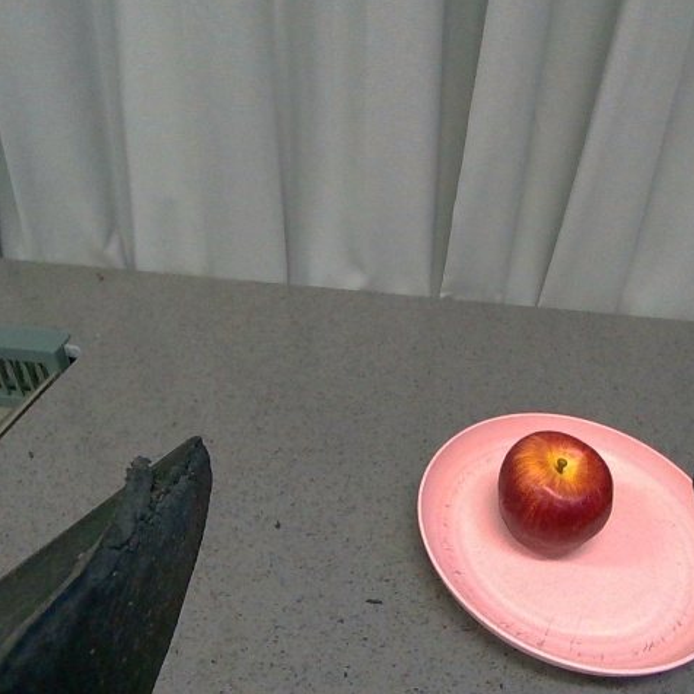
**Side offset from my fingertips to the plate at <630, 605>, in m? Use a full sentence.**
The side offset from the fingertips to the plate at <630, 605> works out to 0.149 m right.

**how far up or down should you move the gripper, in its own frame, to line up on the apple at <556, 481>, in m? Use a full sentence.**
The gripper's vertical error to the apple at <556, 481>, expressed in its own frame, is 0.203 m down.

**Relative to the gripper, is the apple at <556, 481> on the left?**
nope

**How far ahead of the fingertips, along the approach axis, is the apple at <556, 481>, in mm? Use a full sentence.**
To be level with the apple at <556, 481>, the gripper must still advance 216 mm.

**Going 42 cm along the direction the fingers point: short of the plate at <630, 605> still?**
nope

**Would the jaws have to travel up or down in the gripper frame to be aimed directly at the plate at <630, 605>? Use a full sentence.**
In the gripper's own frame, the vertical direction toward the plate at <630, 605> is down.

